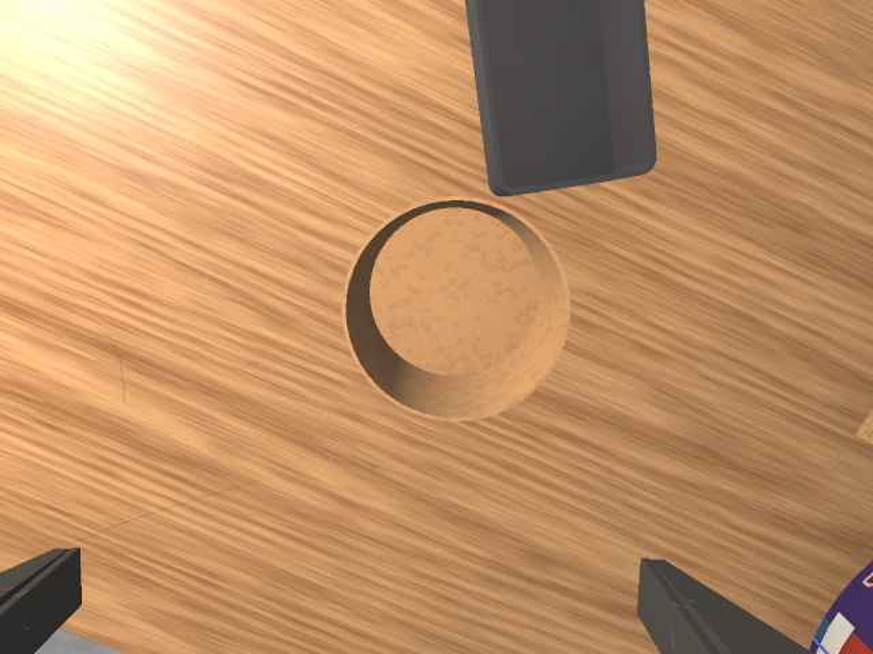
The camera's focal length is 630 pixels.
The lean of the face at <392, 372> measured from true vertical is 2°.
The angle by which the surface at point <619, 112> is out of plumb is 0°.
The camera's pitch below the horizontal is 80°.
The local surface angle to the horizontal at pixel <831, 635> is 80°.
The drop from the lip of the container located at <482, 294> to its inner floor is 47 mm.
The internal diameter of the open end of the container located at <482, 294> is 71 mm.
